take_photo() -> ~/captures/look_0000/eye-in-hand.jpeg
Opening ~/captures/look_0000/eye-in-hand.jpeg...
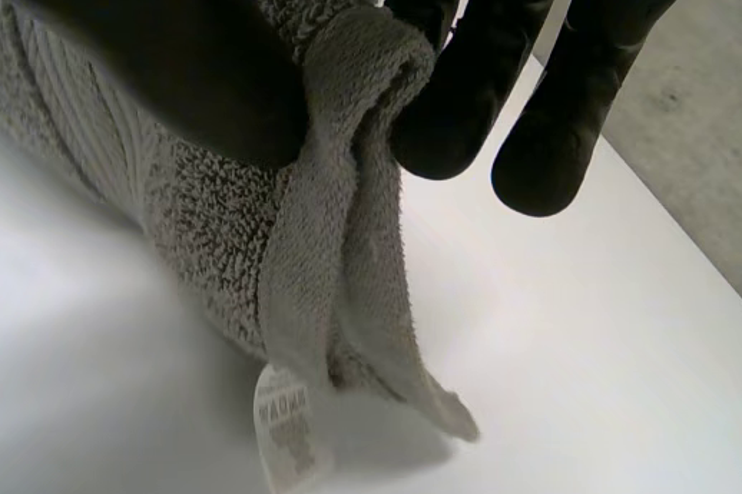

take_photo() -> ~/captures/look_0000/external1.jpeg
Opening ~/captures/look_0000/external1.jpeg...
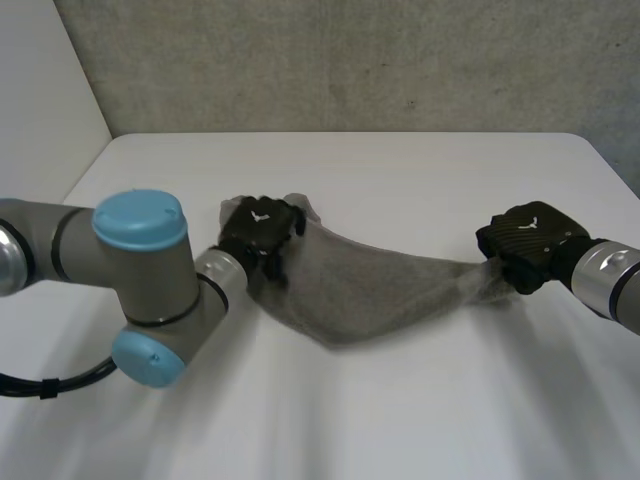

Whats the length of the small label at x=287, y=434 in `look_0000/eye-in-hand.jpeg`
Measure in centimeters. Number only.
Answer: 4.5
